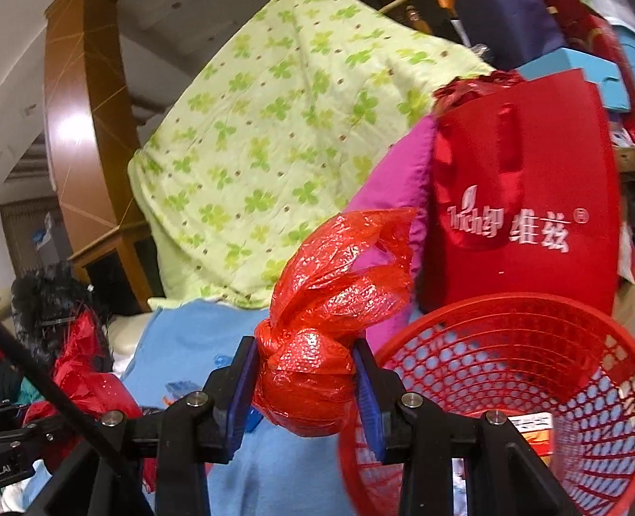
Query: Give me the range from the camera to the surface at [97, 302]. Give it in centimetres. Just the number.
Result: 92.5
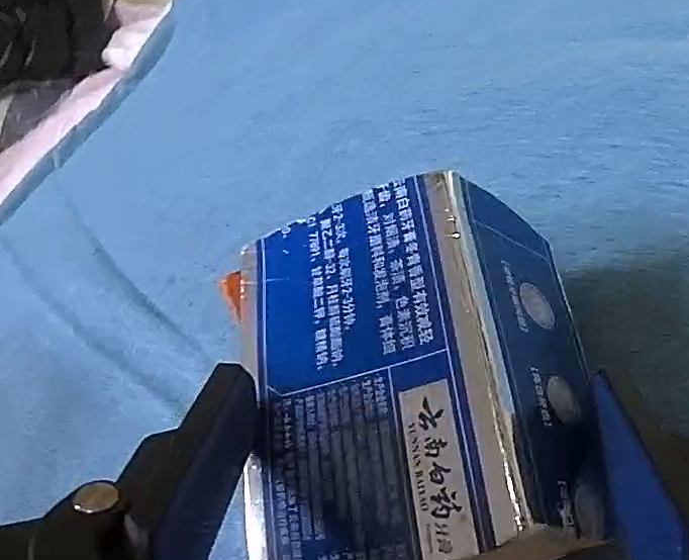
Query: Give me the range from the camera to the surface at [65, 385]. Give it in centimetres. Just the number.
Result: 24.0
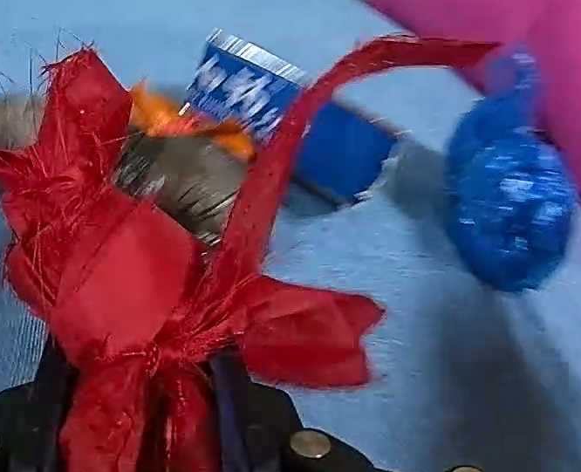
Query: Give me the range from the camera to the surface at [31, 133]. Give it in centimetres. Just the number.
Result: 17.0
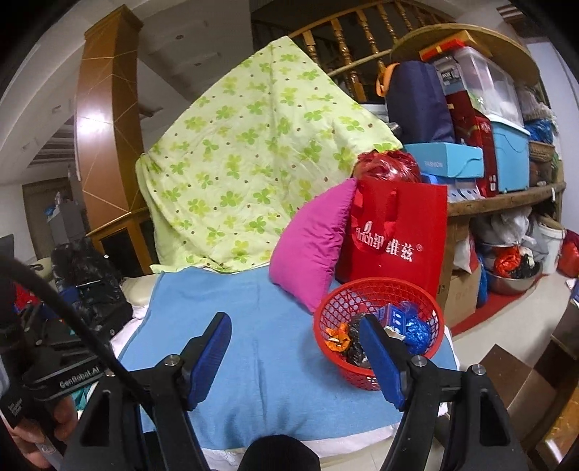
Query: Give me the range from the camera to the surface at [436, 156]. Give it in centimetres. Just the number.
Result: 54.0
